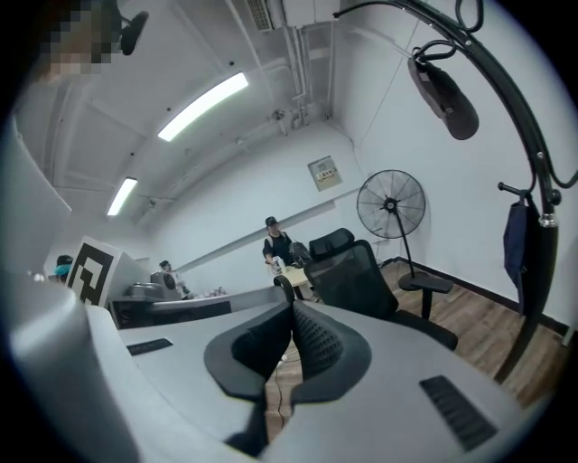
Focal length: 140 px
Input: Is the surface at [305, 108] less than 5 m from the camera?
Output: yep
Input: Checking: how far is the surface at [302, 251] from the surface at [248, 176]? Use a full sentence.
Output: distance from the surface at [302, 251] to the surface at [248, 176] is roughly 2.0 m
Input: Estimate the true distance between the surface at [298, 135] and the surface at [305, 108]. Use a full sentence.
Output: A straight line from the surface at [298, 135] to the surface at [305, 108] would be 0.6 m long.
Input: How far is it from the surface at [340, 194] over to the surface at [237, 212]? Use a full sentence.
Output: Taking depth into account, the surface at [340, 194] and the surface at [237, 212] are 2.1 m apart.
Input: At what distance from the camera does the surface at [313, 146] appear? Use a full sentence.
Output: The range from the camera to the surface at [313, 146] is 2.5 m.
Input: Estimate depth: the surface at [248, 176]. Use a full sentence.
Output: Looking through the camera, the surface at [248, 176] is about 2.6 m away.
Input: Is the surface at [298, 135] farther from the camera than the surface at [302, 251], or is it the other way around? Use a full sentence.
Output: Comparing the surface at [302, 251] and the surface at [298, 135], the more distant object is the surface at [298, 135].
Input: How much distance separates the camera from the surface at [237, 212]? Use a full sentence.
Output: From the viewpoint of this photo, the surface at [237, 212] is 2.7 m away.
